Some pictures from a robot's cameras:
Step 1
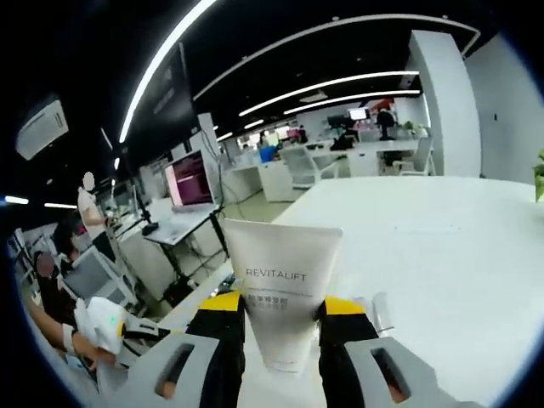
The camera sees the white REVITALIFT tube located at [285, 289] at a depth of 3.4 inches.
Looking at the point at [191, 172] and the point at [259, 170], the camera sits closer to the point at [191, 172].
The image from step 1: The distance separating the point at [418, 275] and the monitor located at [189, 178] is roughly 33.2 inches.
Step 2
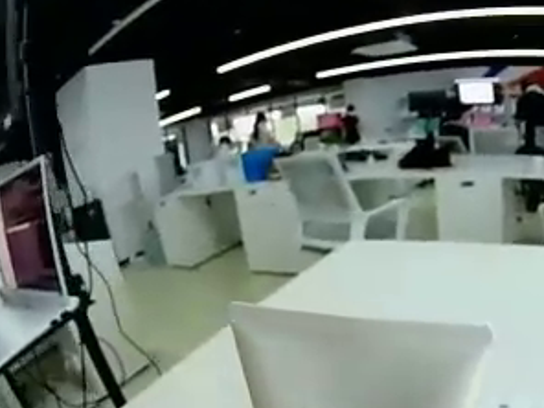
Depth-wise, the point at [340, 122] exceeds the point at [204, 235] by 64.1 inches.
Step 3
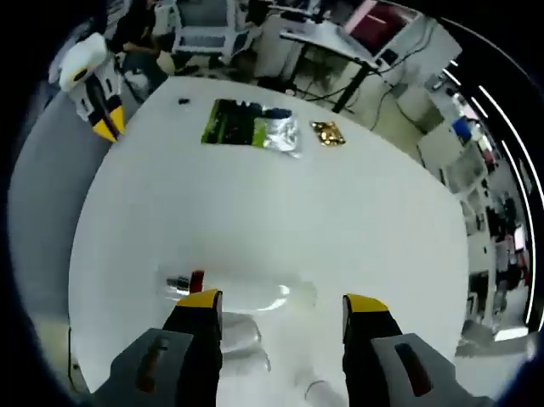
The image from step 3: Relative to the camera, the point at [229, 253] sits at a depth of 7.7 inches.
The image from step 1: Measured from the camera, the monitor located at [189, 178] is 26.7 inches away.
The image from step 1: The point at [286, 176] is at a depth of 106.2 inches.
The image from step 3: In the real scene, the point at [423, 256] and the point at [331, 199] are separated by 10.8 inches, point to point.
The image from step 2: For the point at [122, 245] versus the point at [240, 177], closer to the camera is the point at [240, 177].
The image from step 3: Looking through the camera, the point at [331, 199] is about 10.4 inches away.
